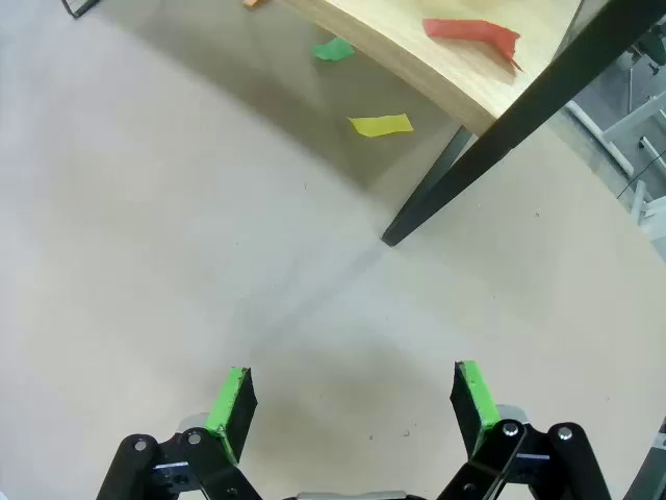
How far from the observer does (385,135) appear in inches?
11.16

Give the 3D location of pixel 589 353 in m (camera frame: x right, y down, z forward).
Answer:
(0.234, 0.086, 0.275)

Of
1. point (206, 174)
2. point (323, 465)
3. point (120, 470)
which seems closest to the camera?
point (120, 470)

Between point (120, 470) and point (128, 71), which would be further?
point (128, 71)

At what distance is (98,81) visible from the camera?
0.866ft

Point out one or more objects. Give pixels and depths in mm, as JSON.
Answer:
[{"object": "red scrap", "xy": [474, 31], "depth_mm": 114}, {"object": "yellow scrap", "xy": [382, 125], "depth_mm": 284}, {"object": "green scrap", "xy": [333, 49], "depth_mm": 293}]

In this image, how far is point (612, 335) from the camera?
281mm

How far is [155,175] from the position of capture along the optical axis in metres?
0.26

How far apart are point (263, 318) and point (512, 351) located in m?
0.19

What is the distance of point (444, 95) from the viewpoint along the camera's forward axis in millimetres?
120

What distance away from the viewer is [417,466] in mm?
244

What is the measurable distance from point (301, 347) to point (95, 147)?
0.23 metres

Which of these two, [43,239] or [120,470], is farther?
[43,239]

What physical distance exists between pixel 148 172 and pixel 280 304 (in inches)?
5.59

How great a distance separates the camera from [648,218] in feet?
4.07

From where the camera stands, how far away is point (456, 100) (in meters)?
0.12

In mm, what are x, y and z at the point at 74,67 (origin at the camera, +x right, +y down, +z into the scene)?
(-243, -181, 263)

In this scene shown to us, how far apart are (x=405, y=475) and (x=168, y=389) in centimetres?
18.2
